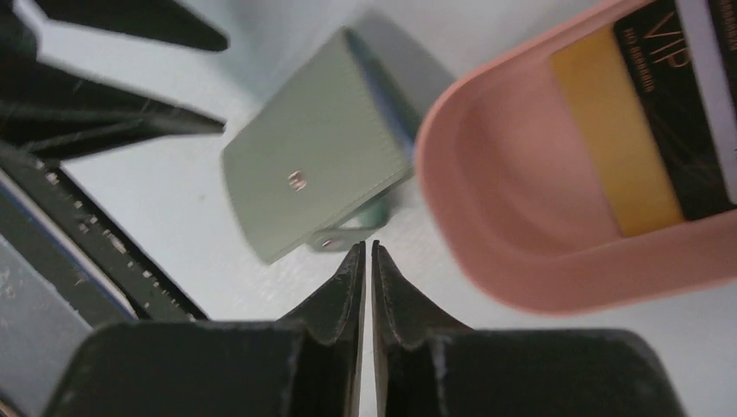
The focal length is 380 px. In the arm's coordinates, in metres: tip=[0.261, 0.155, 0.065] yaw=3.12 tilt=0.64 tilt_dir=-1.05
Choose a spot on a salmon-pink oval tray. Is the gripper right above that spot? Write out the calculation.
Salmon-pink oval tray: at (513, 191)
Going straight down, the gripper lands at: (408, 204)
Offset right in the picture ≈ 0.052 m
Offset up in the picture ≈ 0.014 m
Picture right, in the arm's axes = (cos(yaw), sin(yaw)) = (cos(3.12), sin(3.12)) = (-1.000, 0.022)
Picture up, in the arm's axes = (-sin(yaw), cos(yaw)) = (-0.022, -1.000)
Move = offset right × picture right + offset up × picture up = 0.052 × (-1.000, 0.022) + 0.014 × (-0.022, -1.000) = (-0.052, -0.013) m
Goal = tip + move = (0.261, 0.155) + (-0.052, -0.013) = (0.209, 0.142) m
Length of the move = √((-0.052)² + (-0.013)²) = 0.054 m
Lined up (within 0.02 m)? 0.054 ≥ 0.02, so no
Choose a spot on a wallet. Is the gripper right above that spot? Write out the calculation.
Wallet: at (318, 156)
Going straight down, the gripper lands at: (408, 204)
Offset right in the picture ≈ -0.034 m
Offset up in the picture ≈ 0.030 m
Picture right, in the arm's axes = (cos(yaw), sin(yaw)) = (cos(3.12), sin(3.12)) = (-1.000, 0.022)
Picture up, in the arm's axes = (-sin(yaw), cos(yaw)) = (-0.022, -1.000)
Move = offset right × picture right + offset up × picture up = -0.034 × (-1.000, 0.022) + 0.030 × (-0.022, -1.000) = (0.033, -0.031) m
Goal = tip + move = (0.261, 0.155) + (0.033, -0.031) = (0.294, 0.124) m
Length of the move = √(0.033² + (-0.031)²) = 0.045 m
Lined up (within 0.02 m)? 0.045 ≥ 0.02, so no
